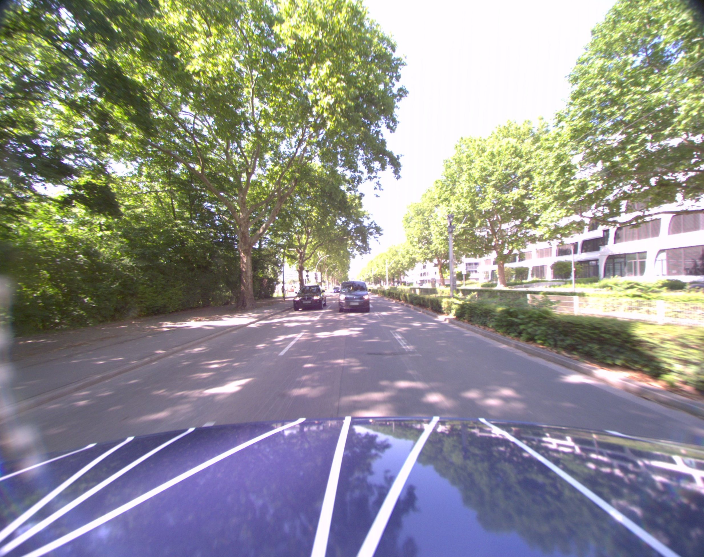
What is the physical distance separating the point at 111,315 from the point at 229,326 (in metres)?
6.10

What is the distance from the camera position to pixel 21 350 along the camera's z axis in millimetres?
7241

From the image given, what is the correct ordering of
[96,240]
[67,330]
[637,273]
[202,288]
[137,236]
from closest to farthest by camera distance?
[67,330] < [96,240] < [137,236] < [202,288] < [637,273]

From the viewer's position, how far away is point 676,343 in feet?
11.9

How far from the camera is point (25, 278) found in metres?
7.91

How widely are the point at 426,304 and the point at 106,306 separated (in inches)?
609

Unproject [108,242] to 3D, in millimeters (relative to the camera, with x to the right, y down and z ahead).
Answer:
(-10986, -1595, 11643)

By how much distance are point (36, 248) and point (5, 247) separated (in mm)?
2111

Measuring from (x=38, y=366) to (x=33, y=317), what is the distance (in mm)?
4444

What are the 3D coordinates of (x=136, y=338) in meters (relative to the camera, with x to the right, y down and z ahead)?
(-7.39, 2.05, 8.75)

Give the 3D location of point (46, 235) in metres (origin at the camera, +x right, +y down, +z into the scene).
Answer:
(-13.40, -1.89, 11.29)

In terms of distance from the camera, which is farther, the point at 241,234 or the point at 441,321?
the point at 241,234

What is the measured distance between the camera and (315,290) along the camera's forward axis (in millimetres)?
19473

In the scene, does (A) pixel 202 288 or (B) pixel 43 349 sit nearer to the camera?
(B) pixel 43 349

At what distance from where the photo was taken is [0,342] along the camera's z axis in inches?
307

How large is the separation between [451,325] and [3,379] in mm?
11859

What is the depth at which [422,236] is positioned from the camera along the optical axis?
60399 millimetres

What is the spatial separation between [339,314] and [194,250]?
10.2 metres

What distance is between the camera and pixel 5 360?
20.4 ft

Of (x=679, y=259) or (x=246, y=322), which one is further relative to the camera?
(x=679, y=259)

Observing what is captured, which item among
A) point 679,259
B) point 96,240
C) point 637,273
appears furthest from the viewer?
point 637,273

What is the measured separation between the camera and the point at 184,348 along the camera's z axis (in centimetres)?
737

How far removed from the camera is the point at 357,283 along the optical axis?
659 inches
